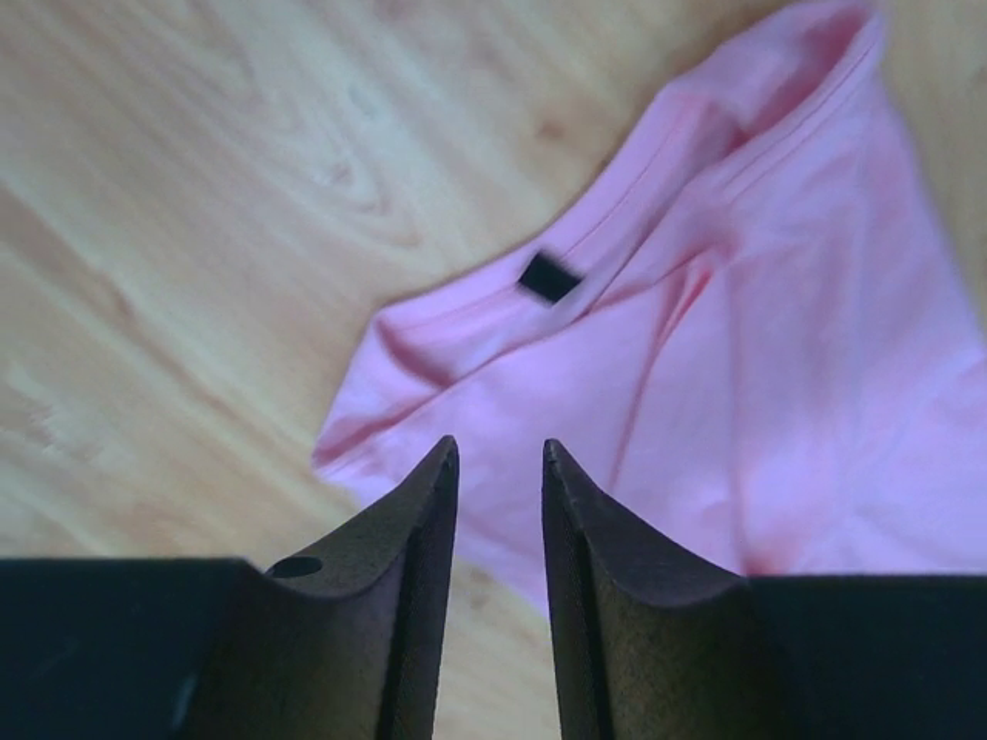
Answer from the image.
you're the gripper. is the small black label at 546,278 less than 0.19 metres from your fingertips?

Yes

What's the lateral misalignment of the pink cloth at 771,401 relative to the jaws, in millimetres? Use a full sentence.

Centering the tool tip on the pink cloth at 771,401 calls for a sideways translation of 114 millimetres to the right.

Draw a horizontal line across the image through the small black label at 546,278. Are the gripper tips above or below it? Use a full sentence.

The gripper tips appear below the small black label at 546,278 in the image.

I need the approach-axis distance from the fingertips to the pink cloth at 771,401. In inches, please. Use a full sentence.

In the pointing direction, the distance still to close between the jaws and the pink cloth at 771,401 is 3 inches.

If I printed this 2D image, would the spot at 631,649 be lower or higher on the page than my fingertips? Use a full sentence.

In the 2D image, the spot at 631,649 appears lower than the fingertips.

